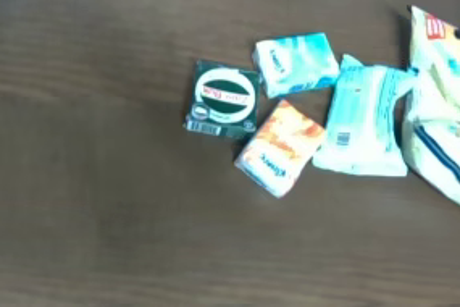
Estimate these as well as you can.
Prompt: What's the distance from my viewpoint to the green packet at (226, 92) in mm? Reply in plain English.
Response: The camera's distance to the green packet at (226, 92) comes out to 481 mm.

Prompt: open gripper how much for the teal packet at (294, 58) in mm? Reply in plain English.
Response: The teal packet at (294, 58) measures 75 mm across.

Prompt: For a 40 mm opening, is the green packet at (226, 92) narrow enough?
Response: no

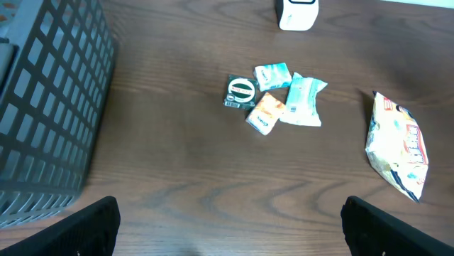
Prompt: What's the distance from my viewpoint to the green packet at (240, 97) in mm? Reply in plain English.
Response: The camera's distance to the green packet at (240, 97) comes out to 475 mm.

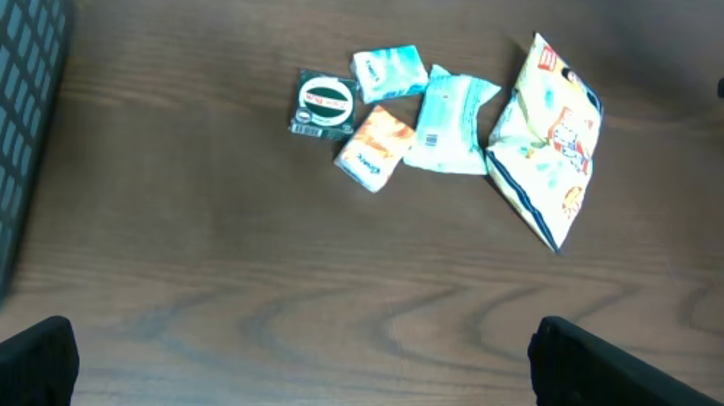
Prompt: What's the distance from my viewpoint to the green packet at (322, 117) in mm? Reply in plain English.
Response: The camera's distance to the green packet at (322, 117) comes out to 474 mm.

